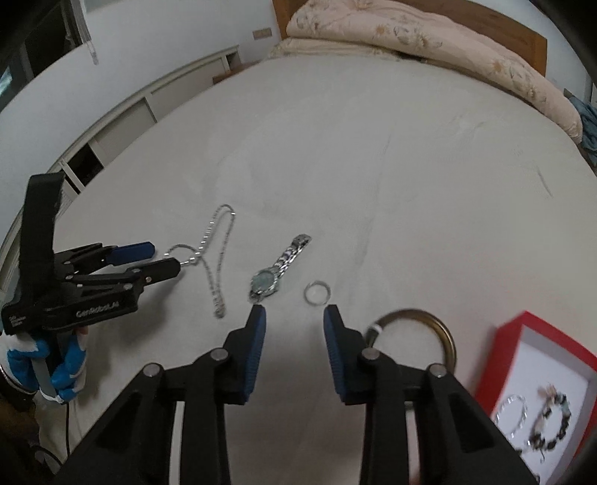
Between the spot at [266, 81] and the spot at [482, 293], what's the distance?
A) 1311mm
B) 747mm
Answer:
B
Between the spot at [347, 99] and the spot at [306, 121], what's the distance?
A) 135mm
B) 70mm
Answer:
A
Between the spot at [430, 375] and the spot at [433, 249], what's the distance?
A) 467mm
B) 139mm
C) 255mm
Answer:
B
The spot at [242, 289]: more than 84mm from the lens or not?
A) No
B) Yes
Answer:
B
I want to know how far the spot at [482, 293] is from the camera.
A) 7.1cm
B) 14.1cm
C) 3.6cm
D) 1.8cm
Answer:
B
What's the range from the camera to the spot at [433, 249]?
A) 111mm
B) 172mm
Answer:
B
